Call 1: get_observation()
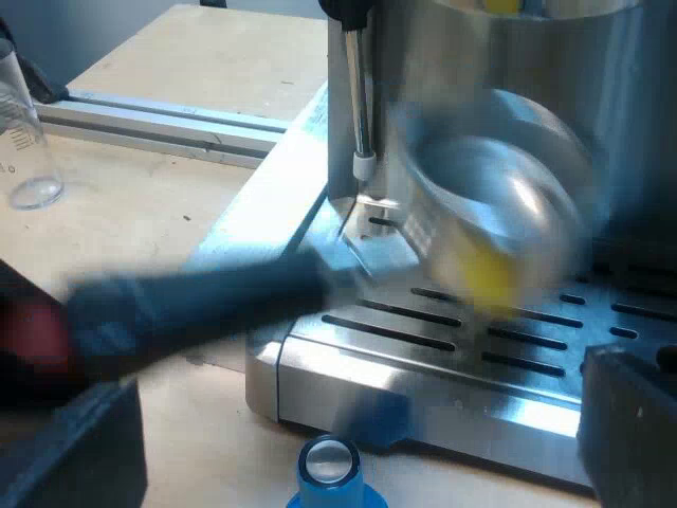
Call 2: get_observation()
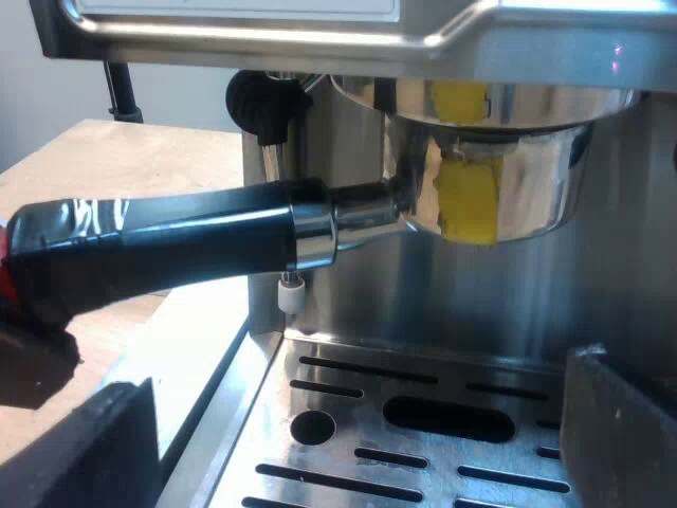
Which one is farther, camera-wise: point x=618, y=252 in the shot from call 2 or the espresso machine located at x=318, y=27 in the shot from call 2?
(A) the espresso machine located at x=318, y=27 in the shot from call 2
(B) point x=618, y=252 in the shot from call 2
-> B
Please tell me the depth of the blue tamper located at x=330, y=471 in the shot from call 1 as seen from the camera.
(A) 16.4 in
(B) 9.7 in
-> B
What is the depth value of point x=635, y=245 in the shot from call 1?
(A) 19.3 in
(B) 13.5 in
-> B
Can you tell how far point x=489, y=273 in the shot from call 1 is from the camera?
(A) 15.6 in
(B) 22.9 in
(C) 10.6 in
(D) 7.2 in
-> D
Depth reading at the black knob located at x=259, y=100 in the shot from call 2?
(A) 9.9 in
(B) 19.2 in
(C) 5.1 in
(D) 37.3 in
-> A
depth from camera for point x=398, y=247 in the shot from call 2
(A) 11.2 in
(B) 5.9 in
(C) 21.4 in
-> A
